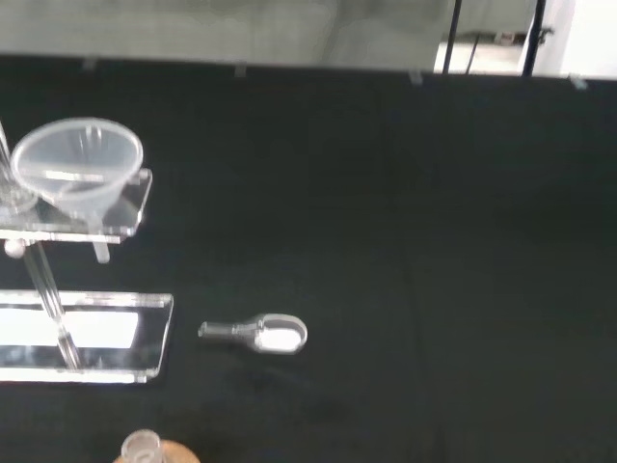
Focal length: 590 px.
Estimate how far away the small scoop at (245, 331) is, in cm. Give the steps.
True size ≈ 10.7 cm
Edges: (199, 329), (307, 335)
Size in pixels = √((307 - 199)² + (335 - 329)²) = 108 px
Depth = focal length × true size / size in pixels = 590 × 10.7 / 108 = 58.5 cm
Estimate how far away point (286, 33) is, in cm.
105.5
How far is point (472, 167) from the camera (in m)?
0.822
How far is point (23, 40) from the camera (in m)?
1.045
